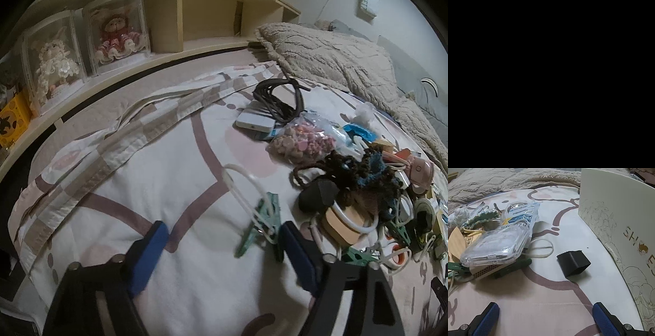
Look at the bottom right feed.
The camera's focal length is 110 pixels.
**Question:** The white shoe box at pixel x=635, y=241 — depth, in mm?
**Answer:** 96 mm

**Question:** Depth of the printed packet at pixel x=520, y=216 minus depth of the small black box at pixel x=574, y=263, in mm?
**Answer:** 55 mm

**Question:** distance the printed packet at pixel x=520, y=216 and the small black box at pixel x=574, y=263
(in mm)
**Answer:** 114 mm

